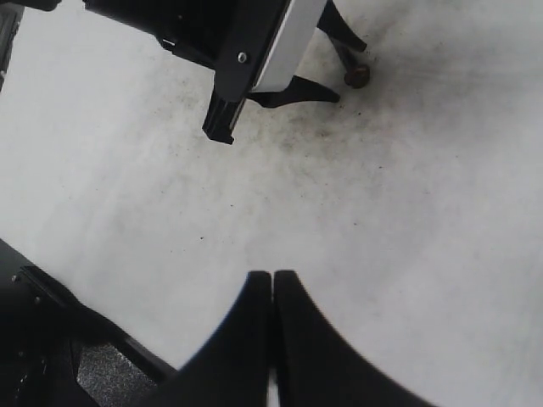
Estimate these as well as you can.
[INFO] the spot at pixel (289, 356) vs the spot at pixel (490, 164) farther: the spot at pixel (490, 164)
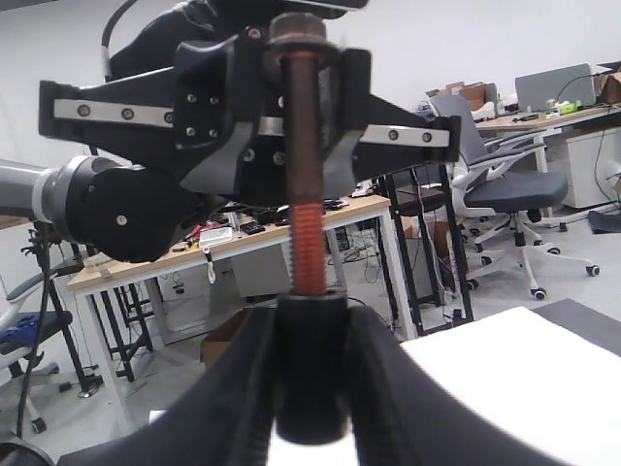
[INFO] the spot at pixel (151, 379) vs the spot at pixel (477, 342) farther: the spot at pixel (151, 379)
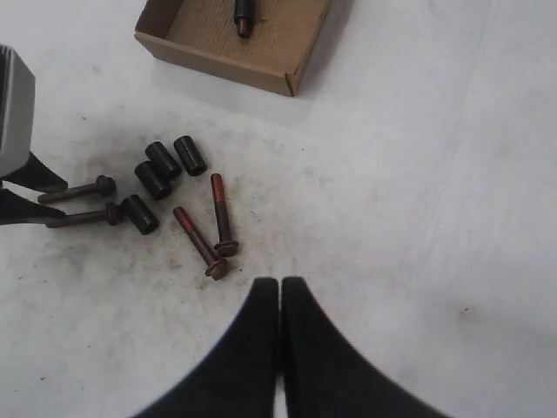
[INFO] the spot at pixel (41, 395) vs the spot at pixel (265, 288) farther: the spot at pixel (41, 395)
